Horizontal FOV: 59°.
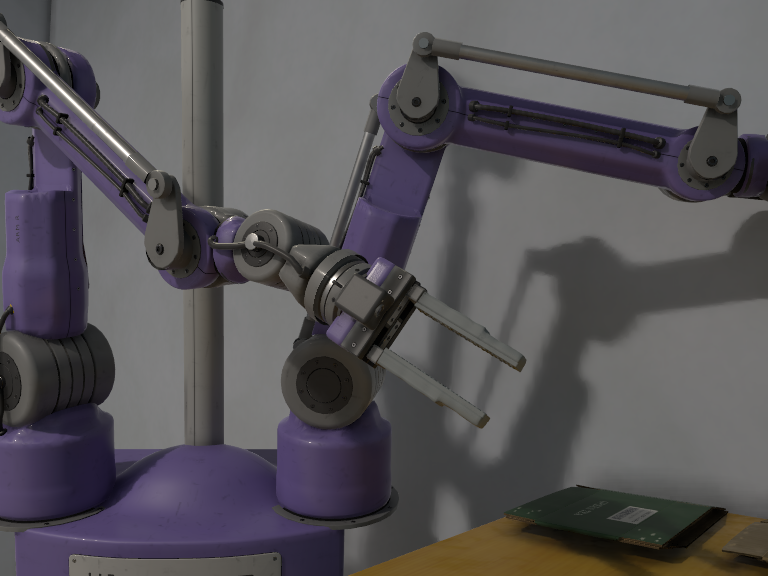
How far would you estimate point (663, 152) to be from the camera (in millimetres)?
733

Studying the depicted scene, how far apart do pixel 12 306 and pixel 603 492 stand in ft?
2.46

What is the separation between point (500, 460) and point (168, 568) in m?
0.55

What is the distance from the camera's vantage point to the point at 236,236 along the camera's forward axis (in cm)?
62.1

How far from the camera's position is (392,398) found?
1246 mm

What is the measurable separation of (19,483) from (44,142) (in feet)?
1.32

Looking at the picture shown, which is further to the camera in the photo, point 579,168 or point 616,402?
point 616,402

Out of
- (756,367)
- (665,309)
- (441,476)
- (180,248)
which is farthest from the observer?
(441,476)

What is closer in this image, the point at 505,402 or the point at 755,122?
the point at 755,122

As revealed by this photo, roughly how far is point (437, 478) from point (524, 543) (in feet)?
1.52

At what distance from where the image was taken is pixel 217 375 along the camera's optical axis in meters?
0.90

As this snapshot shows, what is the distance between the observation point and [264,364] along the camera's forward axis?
1.49 meters

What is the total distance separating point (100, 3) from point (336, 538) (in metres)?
1.96

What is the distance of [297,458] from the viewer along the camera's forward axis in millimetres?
810

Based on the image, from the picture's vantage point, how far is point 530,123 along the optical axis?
2.474 ft

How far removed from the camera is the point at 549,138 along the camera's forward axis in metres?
0.75

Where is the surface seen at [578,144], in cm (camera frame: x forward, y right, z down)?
(74.7, 21.5, -15.8)

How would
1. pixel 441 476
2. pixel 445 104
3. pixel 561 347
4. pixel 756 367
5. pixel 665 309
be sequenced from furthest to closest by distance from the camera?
pixel 441 476, pixel 561 347, pixel 665 309, pixel 756 367, pixel 445 104

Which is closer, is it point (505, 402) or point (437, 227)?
point (505, 402)

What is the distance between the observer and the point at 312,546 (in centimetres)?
78.7

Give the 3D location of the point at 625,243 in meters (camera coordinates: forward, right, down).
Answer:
(0.978, 0.349, -0.064)

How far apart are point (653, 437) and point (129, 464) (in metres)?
0.74

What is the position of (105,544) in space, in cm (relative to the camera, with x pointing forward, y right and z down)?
(75.0, -30.8, 28.4)
